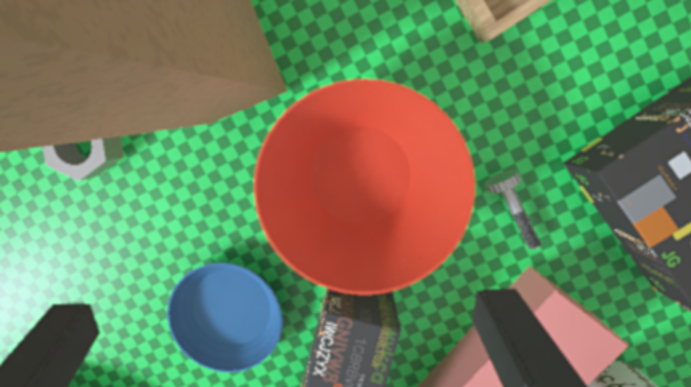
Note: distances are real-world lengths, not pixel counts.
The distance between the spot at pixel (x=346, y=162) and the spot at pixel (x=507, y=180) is 9cm.
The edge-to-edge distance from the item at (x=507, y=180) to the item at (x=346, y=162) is 3cm.
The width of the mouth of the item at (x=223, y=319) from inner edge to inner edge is 7cm.
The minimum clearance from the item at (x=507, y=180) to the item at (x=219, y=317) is 14cm.
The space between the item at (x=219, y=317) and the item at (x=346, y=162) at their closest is 4cm.
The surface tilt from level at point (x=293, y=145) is 61 deg.
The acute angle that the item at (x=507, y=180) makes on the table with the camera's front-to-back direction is 32 deg.
